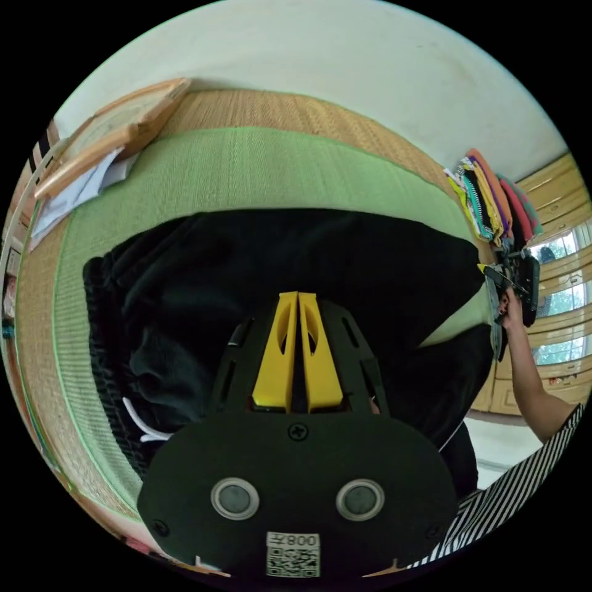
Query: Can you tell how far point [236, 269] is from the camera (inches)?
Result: I'd say 7.8 in.
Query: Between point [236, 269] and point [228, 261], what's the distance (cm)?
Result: Roughly 1.4 cm in a straight line.
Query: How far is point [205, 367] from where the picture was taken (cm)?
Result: Depth: 16.8 cm.
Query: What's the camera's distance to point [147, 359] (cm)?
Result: Point [147, 359] sits about 14.7 cm away.
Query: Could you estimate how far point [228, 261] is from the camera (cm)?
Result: It's about 19.6 cm away.
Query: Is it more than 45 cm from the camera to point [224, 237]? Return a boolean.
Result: false
